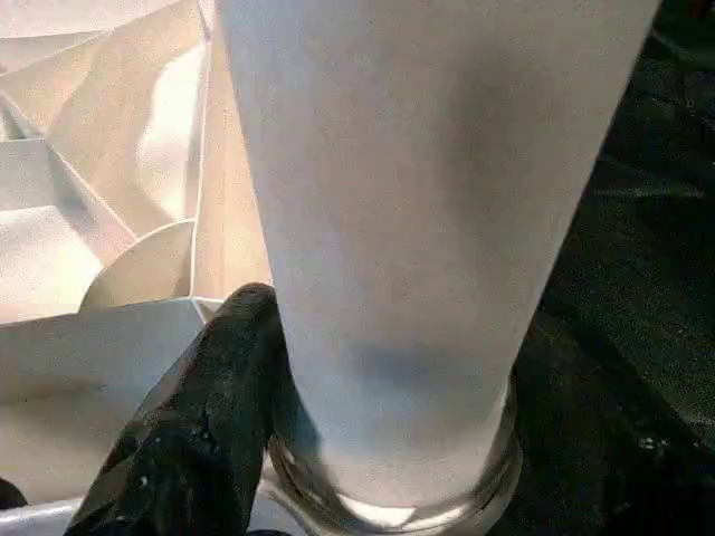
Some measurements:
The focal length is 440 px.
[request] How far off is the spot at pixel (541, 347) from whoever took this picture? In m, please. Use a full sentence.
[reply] The spot at pixel (541, 347) has a depth from the camera of 0.080 m.
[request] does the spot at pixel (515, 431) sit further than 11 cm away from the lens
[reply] no
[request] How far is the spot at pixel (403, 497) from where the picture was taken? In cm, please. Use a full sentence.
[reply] The distance between the lens and the spot at pixel (403, 497) is 8.8 cm.
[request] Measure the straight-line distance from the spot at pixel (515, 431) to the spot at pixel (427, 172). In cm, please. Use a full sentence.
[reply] The direct distance between the spot at pixel (515, 431) and the spot at pixel (427, 172) works out to 6.6 cm.
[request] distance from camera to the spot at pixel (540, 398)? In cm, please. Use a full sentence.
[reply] The distance from the camera to the spot at pixel (540, 398) is 8.2 cm.
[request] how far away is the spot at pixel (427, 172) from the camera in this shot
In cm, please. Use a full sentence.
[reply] Seen from the camera, the spot at pixel (427, 172) lies at a depth of 4.8 cm.
